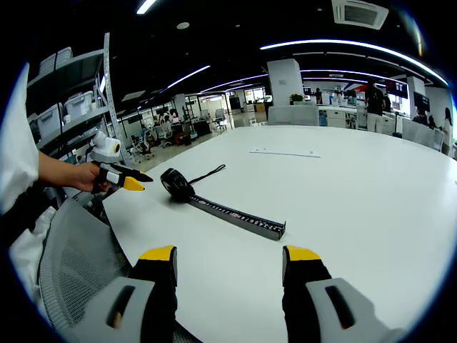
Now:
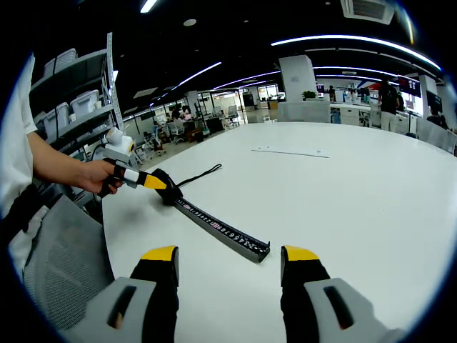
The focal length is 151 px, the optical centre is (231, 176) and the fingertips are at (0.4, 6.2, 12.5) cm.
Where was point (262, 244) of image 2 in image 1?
[279, 225]
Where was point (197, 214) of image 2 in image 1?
[214, 207]
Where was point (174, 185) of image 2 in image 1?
[187, 183]
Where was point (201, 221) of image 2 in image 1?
[219, 213]
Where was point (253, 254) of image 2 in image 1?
[272, 233]
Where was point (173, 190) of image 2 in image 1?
[187, 188]
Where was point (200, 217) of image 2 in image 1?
[218, 210]
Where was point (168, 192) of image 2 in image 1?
[182, 190]
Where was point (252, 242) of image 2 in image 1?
[270, 224]
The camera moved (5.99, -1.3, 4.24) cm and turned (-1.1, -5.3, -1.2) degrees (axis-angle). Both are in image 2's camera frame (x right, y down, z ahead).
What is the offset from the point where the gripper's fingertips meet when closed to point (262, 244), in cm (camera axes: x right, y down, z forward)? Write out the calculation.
In image 1: (279, 225)
Lens distortion: too large to triangulate
Estimated depth ≈ 19.0 cm
Right of the camera ≈ 4.3 cm
Down from the camera ≈ 9.4 cm
From the fingertips = (right, down, depth) − fingertips = (4.3, 9.4, 19.0) − (0.4, 6.2, 12.5) = (3.9, 3.2, 6.5) cm
Between the fingers? no
